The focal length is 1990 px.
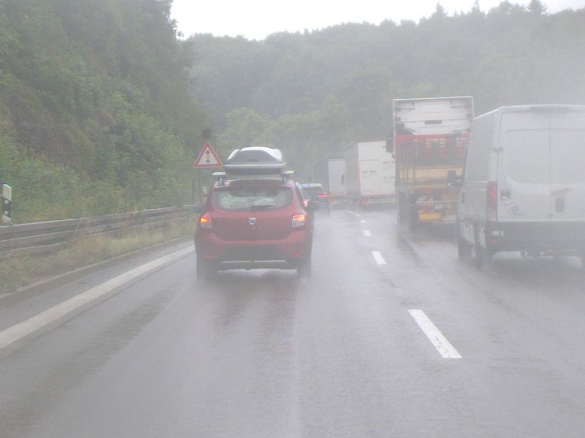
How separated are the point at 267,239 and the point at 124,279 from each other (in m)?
2.65

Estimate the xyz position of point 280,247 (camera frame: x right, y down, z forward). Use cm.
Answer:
(-16, 40, 2814)

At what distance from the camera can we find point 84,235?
34897mm

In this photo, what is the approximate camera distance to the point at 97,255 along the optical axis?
3425cm

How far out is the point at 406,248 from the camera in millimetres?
48003

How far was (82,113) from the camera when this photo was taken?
248 feet

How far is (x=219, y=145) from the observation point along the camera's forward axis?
79.4m

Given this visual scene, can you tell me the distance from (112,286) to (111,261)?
516cm

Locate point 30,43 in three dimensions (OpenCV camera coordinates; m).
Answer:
(-9.63, -6.42, 73.03)

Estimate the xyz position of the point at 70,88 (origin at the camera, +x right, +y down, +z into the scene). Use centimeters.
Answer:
(-839, -490, 7490)

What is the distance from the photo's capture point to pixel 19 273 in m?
27.1

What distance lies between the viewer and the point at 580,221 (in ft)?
97.5

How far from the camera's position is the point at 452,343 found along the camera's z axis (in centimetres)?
1778

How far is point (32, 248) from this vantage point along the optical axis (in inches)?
1136

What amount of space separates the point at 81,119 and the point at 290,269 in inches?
1876
